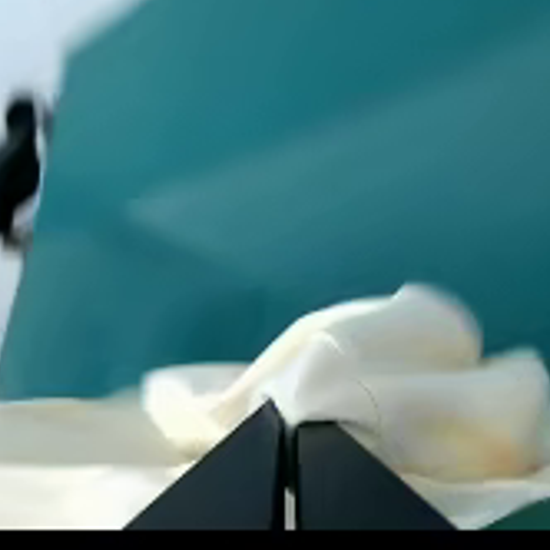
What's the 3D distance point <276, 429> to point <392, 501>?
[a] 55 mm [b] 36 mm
[b] 36 mm
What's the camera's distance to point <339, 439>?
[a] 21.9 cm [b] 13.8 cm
[b] 13.8 cm
